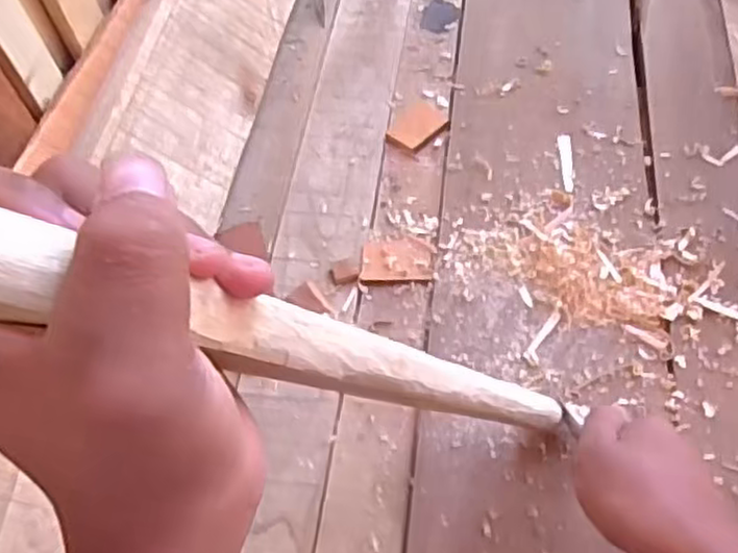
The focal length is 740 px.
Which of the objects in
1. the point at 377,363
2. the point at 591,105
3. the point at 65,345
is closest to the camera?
the point at 65,345

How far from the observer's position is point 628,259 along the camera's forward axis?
2.118 ft

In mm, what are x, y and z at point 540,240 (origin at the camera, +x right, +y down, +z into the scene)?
(154, -33, 658)

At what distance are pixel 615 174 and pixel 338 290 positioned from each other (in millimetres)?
294

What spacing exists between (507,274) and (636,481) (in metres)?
0.28

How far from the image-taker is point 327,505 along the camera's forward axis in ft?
1.83

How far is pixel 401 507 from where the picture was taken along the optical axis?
0.55 m

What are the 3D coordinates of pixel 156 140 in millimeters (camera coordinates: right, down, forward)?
(-194, -125, 684)

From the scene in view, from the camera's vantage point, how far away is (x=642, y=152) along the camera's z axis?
72.0 centimetres

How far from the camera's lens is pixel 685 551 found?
1.189 ft

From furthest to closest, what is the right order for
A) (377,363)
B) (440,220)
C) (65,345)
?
(440,220)
(377,363)
(65,345)

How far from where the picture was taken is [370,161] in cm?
74.5

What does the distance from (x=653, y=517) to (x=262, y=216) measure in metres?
0.46

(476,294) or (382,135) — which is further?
(382,135)

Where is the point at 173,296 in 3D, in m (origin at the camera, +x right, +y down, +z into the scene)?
(-0.043, 0.004, 0.166)

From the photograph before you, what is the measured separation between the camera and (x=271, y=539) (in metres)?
0.55

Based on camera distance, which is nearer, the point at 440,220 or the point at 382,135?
the point at 440,220

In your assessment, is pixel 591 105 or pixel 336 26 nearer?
pixel 591 105

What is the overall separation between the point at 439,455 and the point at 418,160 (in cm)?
31.1

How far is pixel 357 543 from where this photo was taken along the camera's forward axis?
54.3 cm

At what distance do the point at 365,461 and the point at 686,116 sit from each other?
1.558ft

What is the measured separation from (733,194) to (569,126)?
17.1 centimetres

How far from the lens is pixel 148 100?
69.3cm
